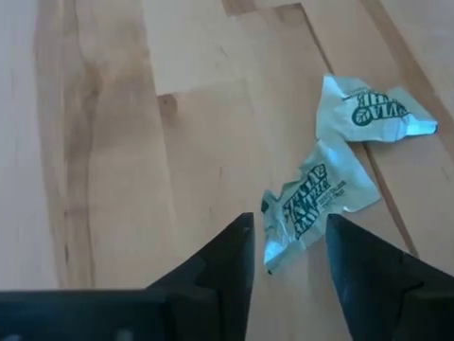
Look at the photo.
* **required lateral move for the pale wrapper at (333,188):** Right
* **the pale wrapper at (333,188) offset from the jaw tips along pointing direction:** 2cm
